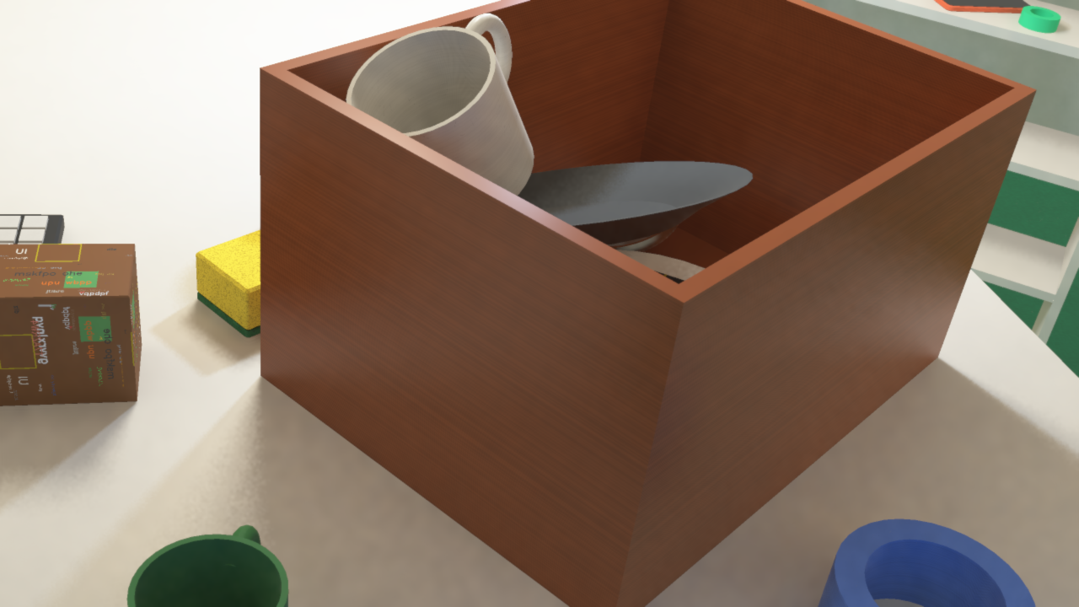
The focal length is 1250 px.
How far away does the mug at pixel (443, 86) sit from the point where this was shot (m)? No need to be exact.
~0.76 m

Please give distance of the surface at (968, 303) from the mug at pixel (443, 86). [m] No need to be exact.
~0.50 m

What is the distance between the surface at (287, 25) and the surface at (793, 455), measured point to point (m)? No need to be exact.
~0.79 m

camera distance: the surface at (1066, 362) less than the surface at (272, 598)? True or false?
false

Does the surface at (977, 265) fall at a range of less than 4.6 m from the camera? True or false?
true

